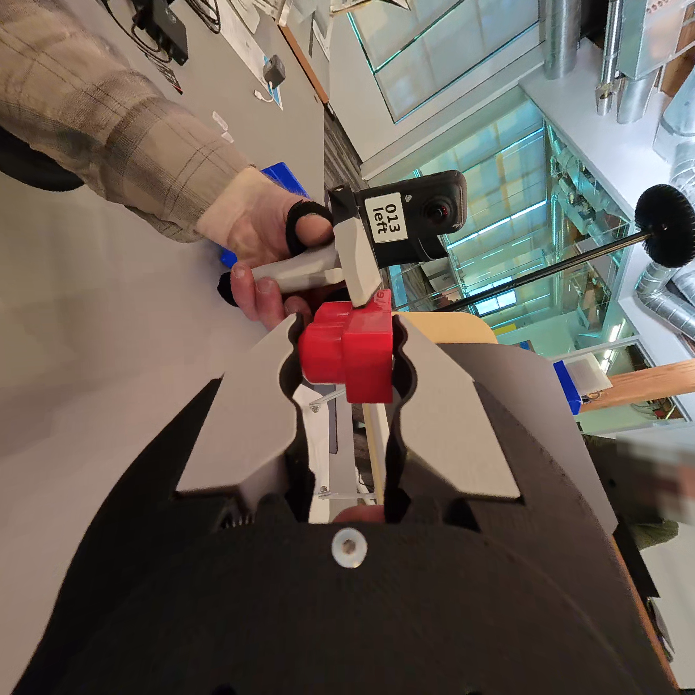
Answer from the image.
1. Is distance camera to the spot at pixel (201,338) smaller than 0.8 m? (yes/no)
Yes.
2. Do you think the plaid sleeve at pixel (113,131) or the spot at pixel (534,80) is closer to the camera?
The plaid sleeve at pixel (113,131).
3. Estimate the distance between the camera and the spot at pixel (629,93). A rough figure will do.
2.7 m.
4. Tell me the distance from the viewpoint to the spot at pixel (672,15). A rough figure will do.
2.2 m.
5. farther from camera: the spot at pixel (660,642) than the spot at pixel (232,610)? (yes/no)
Yes.
